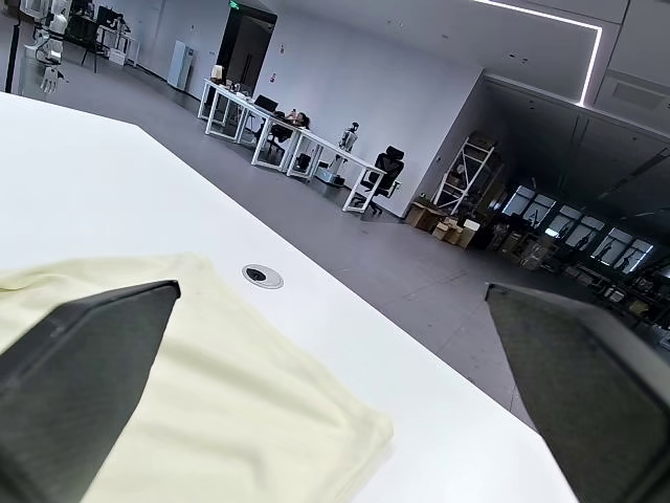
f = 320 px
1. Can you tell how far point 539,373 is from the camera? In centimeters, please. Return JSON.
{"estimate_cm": 7.3}
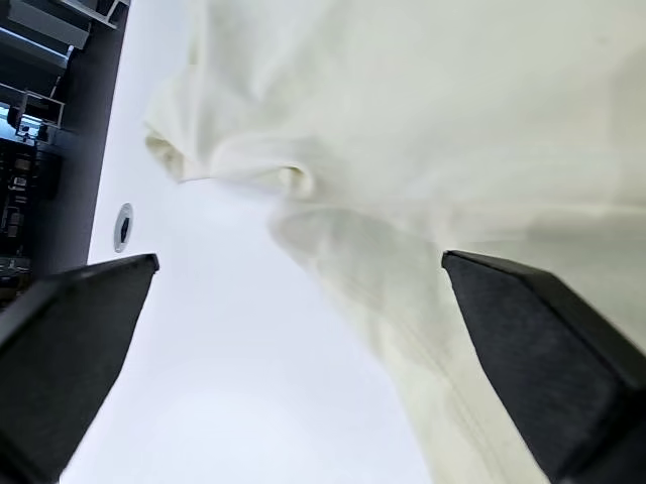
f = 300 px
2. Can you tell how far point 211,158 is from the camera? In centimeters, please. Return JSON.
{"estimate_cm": 26.3}
